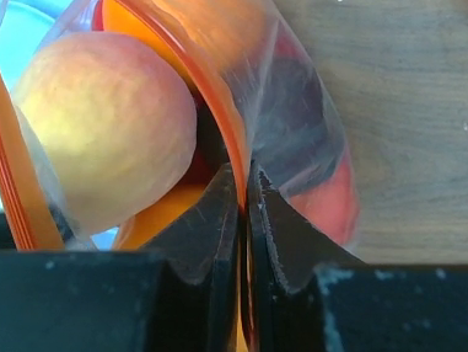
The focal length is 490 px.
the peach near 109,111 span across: 5.4 centimetres
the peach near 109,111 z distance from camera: 16.8 centimetres
